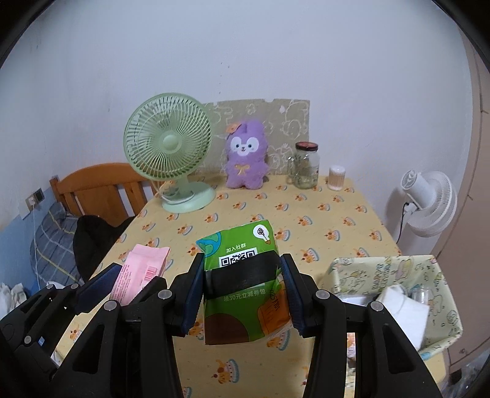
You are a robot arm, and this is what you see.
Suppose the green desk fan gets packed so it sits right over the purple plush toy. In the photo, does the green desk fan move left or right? right
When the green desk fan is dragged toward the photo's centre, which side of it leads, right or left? right
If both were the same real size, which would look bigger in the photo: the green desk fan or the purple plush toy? the green desk fan
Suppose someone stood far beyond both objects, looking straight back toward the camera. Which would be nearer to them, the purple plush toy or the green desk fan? the purple plush toy
